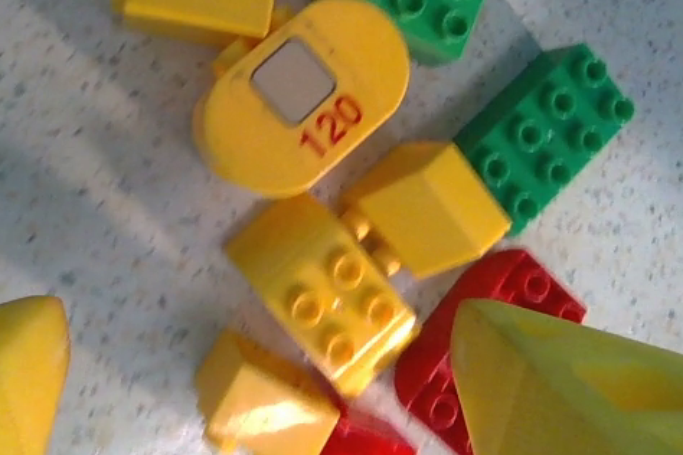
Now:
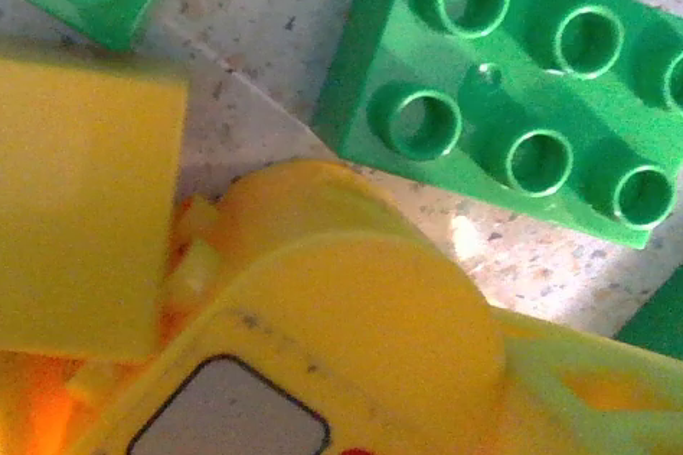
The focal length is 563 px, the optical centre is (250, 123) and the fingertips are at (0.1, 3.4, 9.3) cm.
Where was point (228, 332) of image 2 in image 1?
[299, 28]
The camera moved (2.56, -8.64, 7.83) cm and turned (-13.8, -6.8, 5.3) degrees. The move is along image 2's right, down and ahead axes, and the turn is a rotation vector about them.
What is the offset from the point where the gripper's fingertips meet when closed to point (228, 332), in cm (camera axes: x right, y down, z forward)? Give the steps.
In image 1: (299, 28)
Lens distortion: small
Corrected for the turn = (299, 28) rotated by (13.8, 6.8, -5.3) degrees = (357, -131)
Parallax in y = -131 - 332 = -463 px
Pixels from centre = -131 - 123 = -254 px
Depth = (focal length × move down - pixels from centre × move ahead) / parallax = (563 × (-8.64) - (-254) × 7.83) / (-463) = (-4864.32 - (-1988.82)) / (-463) = -2875.5 / (-463) = 6.2 cm
Right of the camera = (x - centre x) × depth / focal length = (228 - 250) × 6.2 / 563 = -0.2 cm
Down from the camera = (y - centre y) × depth / focal length = (332 - 123) × 6.2 / 563 = 2.3 cm
Offset = (right, down, depth) - fingertips = (-0.2, 2.3, 6.2) - (0.1, 3.4, 9.3) = (-0.3, -1.1, -3.1) cm
If I closed now, would that point be between the fingertips? no
